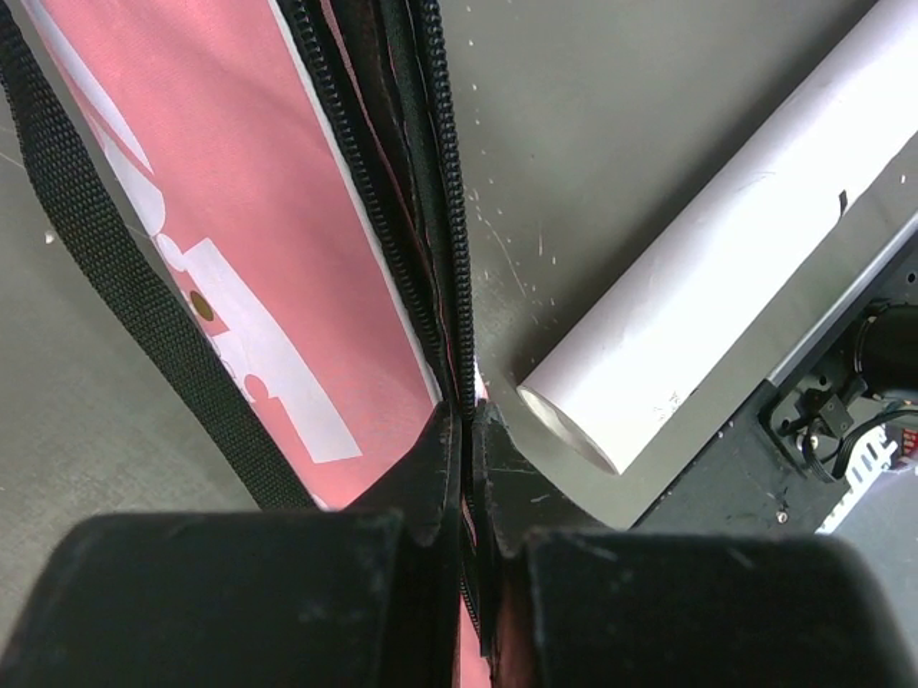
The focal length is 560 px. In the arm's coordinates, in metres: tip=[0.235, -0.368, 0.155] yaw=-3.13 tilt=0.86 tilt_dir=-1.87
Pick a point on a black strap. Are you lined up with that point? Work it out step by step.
Black strap: at (75, 199)
Where the gripper would land if lowered vertically: (380, 366)
Error right in the picture ≈ -0.120 m
Error up in the picture ≈ 0.070 m
Picture right, in the arm's axes = (cos(yaw), sin(yaw)) = (cos(-3.13), sin(-3.13)) = (-1.000, -0.012)
Picture up, in the arm's axes = (-sin(yaw), cos(yaw)) = (0.012, -1.000)
Move = error right * picture right + error up * picture up = -0.120 * (-1.000, -0.012) + 0.070 * (0.012, -1.000) = (0.121, -0.069) m
Target = tip + move = (0.235, -0.368) + (0.121, -0.069) = (0.356, -0.437) m
Length of the move = sqrt(0.121^2 + (-0.069)^2) = 0.139 m
Lined up (within 0.02 m)? 0.139 >= 0.02, so no
